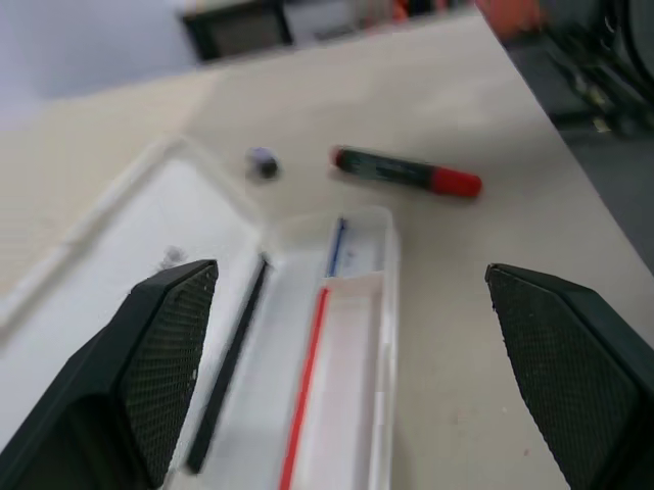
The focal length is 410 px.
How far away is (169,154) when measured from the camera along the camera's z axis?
21.1 centimetres

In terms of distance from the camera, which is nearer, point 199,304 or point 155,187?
point 199,304

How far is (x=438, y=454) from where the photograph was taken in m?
0.16

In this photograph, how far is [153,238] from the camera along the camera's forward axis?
7.37 inches

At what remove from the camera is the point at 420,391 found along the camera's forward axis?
0.18 m

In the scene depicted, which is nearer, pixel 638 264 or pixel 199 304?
pixel 199 304

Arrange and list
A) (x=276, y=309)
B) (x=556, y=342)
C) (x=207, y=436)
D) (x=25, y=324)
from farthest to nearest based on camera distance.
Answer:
(x=276, y=309), (x=207, y=436), (x=25, y=324), (x=556, y=342)

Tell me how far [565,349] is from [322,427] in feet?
0.42

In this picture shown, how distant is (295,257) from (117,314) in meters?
0.20

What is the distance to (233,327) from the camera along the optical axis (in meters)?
0.21

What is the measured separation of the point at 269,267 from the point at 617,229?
0.21 metres

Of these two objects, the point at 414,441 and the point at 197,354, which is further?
the point at 414,441

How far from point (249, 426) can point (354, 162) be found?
0.22m

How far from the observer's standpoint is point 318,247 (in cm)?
27.1

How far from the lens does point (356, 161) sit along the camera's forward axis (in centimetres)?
32.8

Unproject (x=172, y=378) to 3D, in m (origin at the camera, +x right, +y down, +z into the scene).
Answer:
(-0.028, 0.024, 0.074)

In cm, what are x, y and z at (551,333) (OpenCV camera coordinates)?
(4.3, 1.6, 7.5)

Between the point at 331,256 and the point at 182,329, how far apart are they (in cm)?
18.2

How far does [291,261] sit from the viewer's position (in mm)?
265

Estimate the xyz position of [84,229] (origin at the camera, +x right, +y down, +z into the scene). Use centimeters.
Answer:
(-9.7, -0.7, 16.4)

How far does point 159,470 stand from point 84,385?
22mm

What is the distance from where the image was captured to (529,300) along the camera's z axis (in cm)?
8.3

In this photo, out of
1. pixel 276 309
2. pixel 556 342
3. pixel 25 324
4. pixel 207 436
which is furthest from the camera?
pixel 276 309
